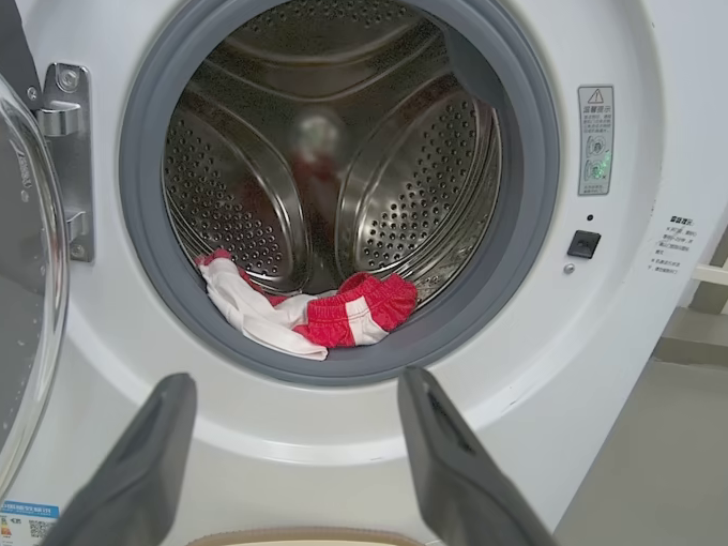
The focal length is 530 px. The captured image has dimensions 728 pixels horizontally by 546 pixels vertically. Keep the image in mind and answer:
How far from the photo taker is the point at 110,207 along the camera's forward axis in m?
0.361

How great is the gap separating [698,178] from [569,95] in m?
0.116

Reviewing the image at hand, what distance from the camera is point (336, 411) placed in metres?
0.471

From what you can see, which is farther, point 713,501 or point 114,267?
point 713,501

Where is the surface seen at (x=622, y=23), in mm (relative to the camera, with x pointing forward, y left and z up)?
(360, -166, 162)

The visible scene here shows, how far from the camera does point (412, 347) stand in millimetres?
458

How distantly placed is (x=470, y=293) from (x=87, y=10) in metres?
0.343

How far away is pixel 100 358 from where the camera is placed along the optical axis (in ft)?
1.314

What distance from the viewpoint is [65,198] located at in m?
0.351

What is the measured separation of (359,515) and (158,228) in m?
0.331

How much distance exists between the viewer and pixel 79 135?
0.333 meters

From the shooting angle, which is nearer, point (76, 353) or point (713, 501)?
point (76, 353)

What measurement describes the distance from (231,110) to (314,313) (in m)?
0.299

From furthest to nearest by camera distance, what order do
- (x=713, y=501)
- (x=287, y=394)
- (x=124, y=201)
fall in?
(x=713, y=501) → (x=287, y=394) → (x=124, y=201)

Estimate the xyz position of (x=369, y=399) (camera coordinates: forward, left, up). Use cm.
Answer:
(47.1, -0.4, -11.4)

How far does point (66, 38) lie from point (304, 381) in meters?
0.310

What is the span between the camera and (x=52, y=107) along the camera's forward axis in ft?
1.059

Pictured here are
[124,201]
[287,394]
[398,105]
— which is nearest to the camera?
[124,201]

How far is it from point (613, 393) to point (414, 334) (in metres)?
0.182

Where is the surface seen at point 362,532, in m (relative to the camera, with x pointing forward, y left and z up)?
(0.507, 0.003, -0.254)

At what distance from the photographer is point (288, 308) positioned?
19.53 inches

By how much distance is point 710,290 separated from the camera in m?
1.395

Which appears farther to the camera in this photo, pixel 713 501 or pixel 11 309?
pixel 713 501
